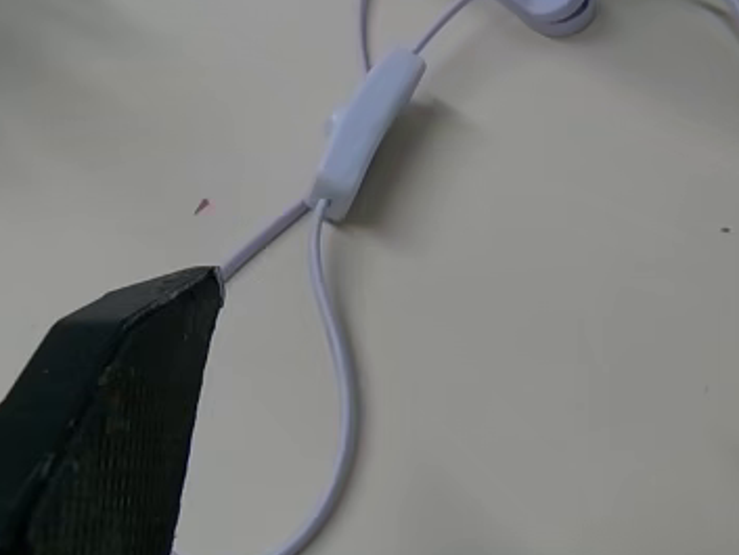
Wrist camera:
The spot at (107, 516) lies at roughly 0.07 m from the camera.
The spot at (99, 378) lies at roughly 0.07 m from the camera.
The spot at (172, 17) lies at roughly 0.33 m from the camera.
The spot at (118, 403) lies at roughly 0.07 m from the camera.
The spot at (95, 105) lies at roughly 0.31 m from the camera.
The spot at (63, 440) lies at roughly 0.06 m from the camera.
